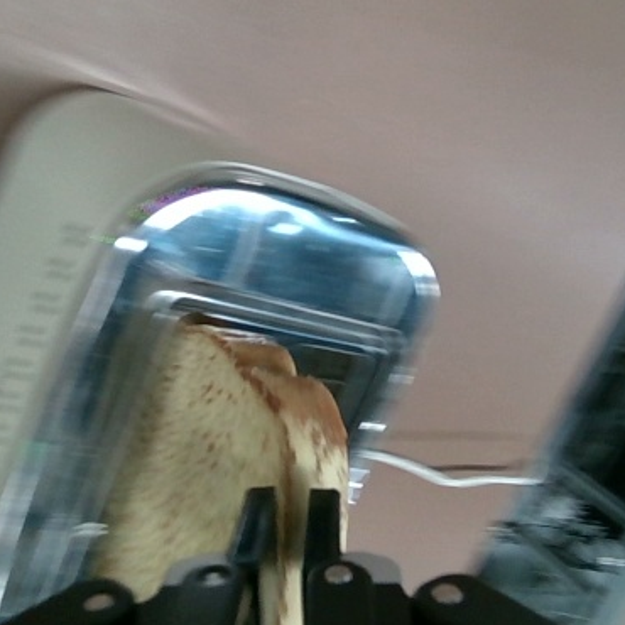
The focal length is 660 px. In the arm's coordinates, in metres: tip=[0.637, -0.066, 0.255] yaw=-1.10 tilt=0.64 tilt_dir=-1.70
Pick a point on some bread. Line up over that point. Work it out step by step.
Bread: pixel (210, 461)
Going straight down, the gripper lands at: (67, 220)
Gap right in the image ≈ -0.009 m, ignoring height (the point only appears right of the landing spot because of the viewpoint)
Gap up in the image ≈ 0.001 m
Image right, in the arm's axes = (cos(yaw), sin(yaw)) = (cos(-1.10), sin(-1.10)) = (0.454, -0.891)
Image up, in the arm's axes = (-sin(yaw), cos(yaw)) = (0.891, 0.454)
Move = gap right × image right + gap up × image up = -0.009 × (0.454, -0.891) + 0.001 × (0.891, 0.454) = (-0.003, 0.008) m
Goal = tip + move = (0.637, -0.066) + (-0.003, 0.008) = (0.634, -0.058) m
Distance to move = √((-0.003)² + 0.008²) = 0.009 m
Lined up already (within 0.02 m)? 0.009 < 0.02, so yes
